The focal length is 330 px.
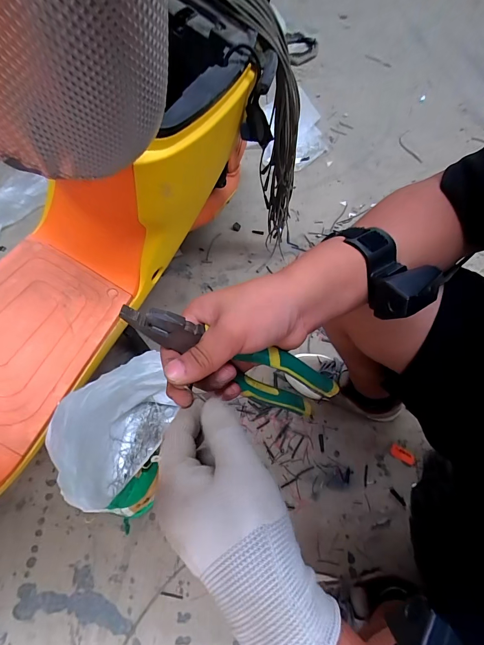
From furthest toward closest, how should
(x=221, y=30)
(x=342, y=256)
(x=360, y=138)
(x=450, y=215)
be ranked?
1. (x=360, y=138)
2. (x=221, y=30)
3. (x=450, y=215)
4. (x=342, y=256)

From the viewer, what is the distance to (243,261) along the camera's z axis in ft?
3.291

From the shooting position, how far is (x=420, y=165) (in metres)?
1.222

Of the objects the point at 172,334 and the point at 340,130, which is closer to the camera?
the point at 172,334

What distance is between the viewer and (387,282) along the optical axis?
263mm

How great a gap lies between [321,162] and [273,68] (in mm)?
774

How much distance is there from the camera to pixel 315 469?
70.5cm

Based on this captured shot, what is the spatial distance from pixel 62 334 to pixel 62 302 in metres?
0.062

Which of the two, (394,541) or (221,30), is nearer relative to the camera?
(221,30)

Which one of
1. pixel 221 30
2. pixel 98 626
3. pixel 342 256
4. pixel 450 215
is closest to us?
pixel 342 256

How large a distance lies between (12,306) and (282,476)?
0.628 m

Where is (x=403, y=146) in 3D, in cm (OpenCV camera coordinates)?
(62.6, -68.1, 126.3)

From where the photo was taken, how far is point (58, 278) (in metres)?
0.625

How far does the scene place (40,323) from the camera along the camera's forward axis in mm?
599

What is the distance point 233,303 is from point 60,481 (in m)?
0.441

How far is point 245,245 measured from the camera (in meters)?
1.036

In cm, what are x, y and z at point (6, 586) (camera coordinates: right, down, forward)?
(-44.9, 50.2, 62.2)

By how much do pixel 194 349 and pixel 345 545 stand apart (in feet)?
2.040

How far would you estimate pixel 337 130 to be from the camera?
133.0 centimetres

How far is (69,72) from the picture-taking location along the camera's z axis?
326mm

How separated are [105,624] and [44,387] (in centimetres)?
44.4

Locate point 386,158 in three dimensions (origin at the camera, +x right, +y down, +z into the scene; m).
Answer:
(0.540, -0.615, 1.222)

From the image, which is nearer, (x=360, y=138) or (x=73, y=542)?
(x=73, y=542)
